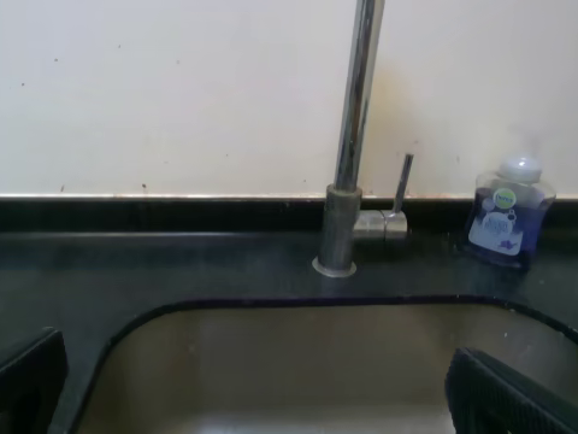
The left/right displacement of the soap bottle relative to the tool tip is 233 millimetres right.
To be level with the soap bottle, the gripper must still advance 281 millimetres.
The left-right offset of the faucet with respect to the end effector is 69 millimetres right.
